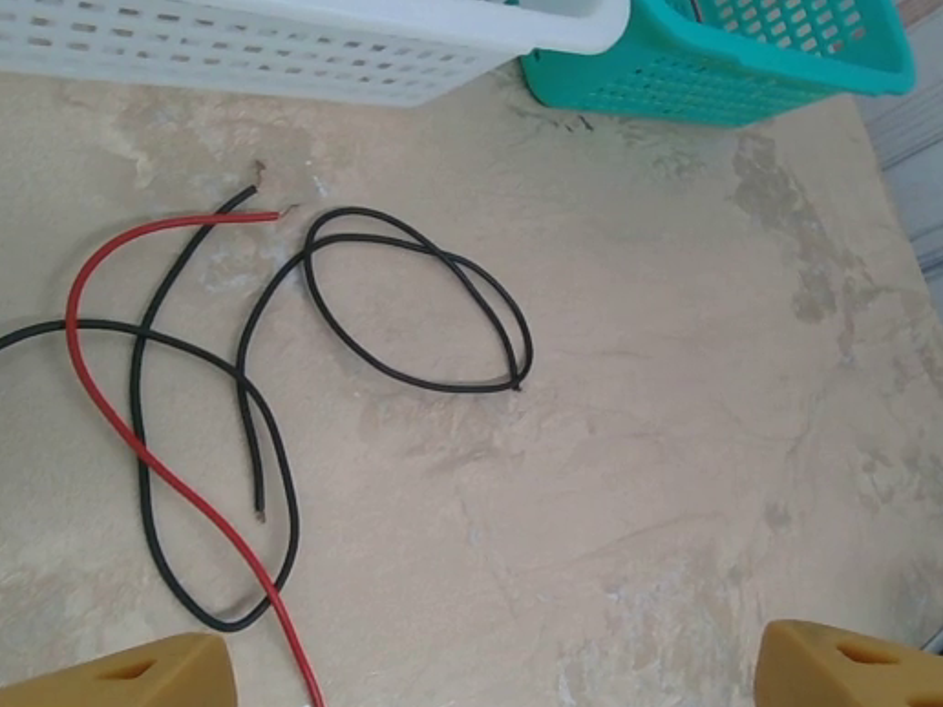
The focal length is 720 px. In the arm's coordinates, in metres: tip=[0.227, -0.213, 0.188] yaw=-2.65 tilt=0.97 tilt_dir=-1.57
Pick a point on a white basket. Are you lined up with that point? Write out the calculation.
White basket: pixel (48, 28)
Going straight down, the gripper lands at: (186, 658)
Error right in the picture ≈ -0.077 m
Error up in the picture ≈ 0.178 m
Picture right, in the arm's axes = (cos(yaw), sin(yaw)) = (cos(-2.65), sin(-2.65)) = (-0.882, -0.472)
Picture up, in the arm's axes = (-sin(yaw), cos(yaw)) = (0.472, -0.882)
Move = error right · picture right + error up · picture up = -0.077 · (-0.882, -0.472) + 0.178 · (0.472, -0.882) = (0.152, -0.121) m
New position = tip + move = (0.227, -0.213) + (0.152, -0.121) = (0.379, -0.334) m
Distance to move = √(0.152² + (-0.121)²) = 0.194 m
Lined up (within 0.02 m)? 0.194 ≥ 0.02, so no
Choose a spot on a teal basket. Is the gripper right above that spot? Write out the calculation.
Teal basket: pixel (728, 44)
Going straight down, the gripper lands at: (186, 658)
Error right in the picture ≈ 0.166 m
Error up in the picture ≈ 0.256 m
Picture right, in the arm's axes = (cos(yaw), sin(yaw)) = (cos(-2.65), sin(-2.65)) = (-0.882, -0.472)
Picture up, in the arm's axes = (-sin(yaw), cos(yaw)) = (0.472, -0.882)
Move = error right · picture right + error up · picture up = 0.166 · (-0.882, -0.472) + 0.256 · (0.472, -0.882) = (-0.026, -0.304) m
New position = tip + move = (0.227, -0.213) + (-0.026, -0.304) = (0.201, -0.517) m
Distance to move = √((-0.026)² + (-0.304)²) = 0.305 m
Lined up (within 0.02 m)? 0.305 ≥ 0.02, so no
